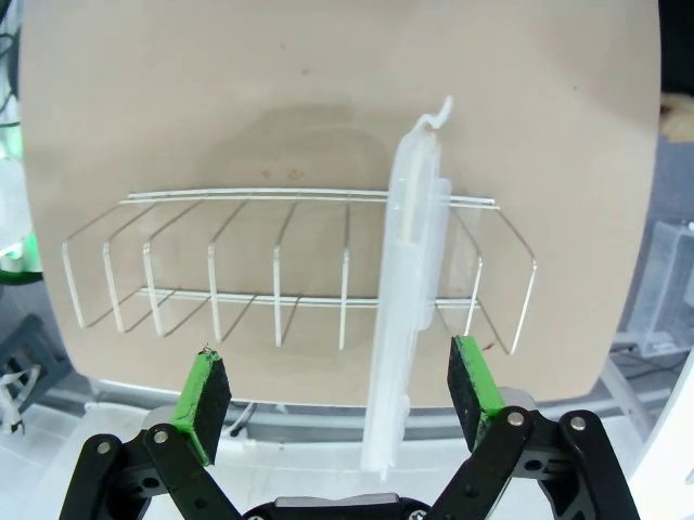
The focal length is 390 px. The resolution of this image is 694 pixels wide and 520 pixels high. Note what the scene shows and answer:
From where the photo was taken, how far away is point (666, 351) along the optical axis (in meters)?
1.27

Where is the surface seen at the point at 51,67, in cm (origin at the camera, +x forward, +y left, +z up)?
(26.8, 29.5, 19.6)

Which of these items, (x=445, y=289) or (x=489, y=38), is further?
(x=445, y=289)

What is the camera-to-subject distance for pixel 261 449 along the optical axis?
5.342 ft

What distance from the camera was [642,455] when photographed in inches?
16.85

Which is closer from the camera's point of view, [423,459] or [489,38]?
[489,38]

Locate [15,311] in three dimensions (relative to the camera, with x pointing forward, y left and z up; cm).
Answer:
(159.1, 185.3, -24.5)

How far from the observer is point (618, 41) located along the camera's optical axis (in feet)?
0.76

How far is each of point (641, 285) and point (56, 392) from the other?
116.91 inches

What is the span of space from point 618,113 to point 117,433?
6.568 ft

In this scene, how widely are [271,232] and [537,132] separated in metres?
0.22

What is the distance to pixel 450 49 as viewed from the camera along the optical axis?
25.1cm

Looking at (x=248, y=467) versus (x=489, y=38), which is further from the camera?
(x=248, y=467)

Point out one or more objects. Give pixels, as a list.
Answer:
- clear plastic clip lid (411, 280)
- wire rack (218, 276)

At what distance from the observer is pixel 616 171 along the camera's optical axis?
0.873 feet

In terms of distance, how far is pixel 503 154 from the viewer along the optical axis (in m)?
0.27

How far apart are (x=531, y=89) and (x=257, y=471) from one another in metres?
1.72

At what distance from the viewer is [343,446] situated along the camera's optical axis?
5.426 feet
